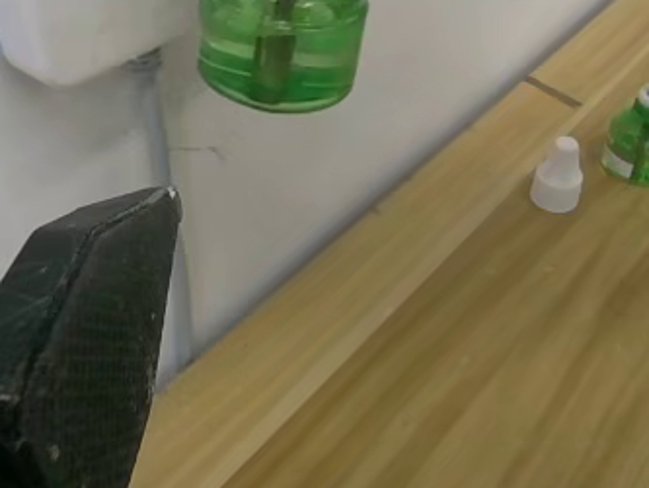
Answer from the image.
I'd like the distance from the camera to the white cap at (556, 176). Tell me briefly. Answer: The camera is 417 mm from the white cap at (556, 176).
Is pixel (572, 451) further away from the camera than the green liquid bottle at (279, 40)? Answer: Yes.
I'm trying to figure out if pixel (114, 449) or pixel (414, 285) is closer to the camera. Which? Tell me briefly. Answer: That's pixel (114, 449).
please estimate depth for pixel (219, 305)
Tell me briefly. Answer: I'd estimate 386 mm.
